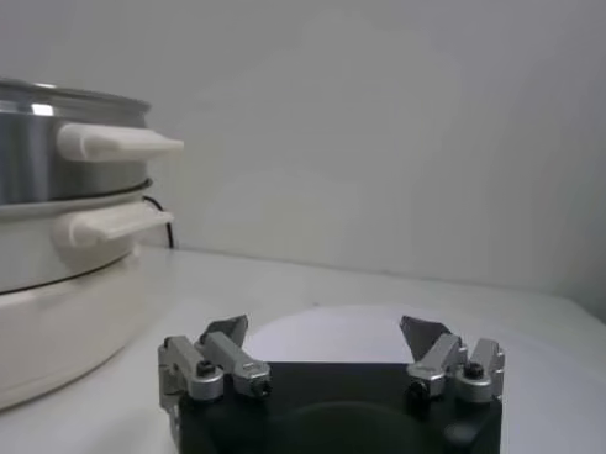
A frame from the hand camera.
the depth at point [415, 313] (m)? 0.49 metres
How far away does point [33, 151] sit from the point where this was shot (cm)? 25 centimetres
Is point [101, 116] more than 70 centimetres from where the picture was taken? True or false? false
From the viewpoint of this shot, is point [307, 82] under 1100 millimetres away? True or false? true
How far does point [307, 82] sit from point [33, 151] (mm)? 417 millimetres
